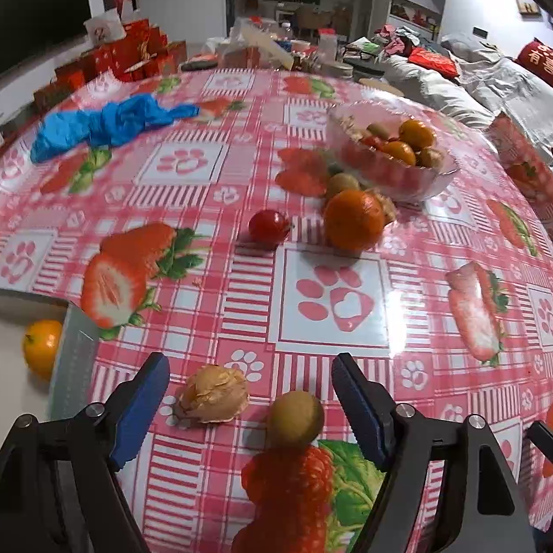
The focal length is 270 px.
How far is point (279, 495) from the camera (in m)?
0.099
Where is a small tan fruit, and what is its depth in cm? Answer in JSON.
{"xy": [296, 414], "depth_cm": 10.0}
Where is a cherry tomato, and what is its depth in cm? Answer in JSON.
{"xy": [269, 226], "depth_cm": 15.7}
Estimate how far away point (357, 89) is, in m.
0.341
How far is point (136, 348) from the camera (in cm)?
13.6
